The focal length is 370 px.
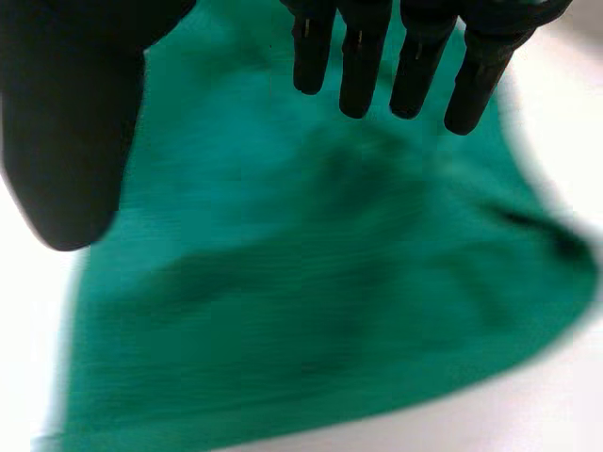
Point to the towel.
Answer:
(310, 283)

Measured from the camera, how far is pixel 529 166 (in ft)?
1.090
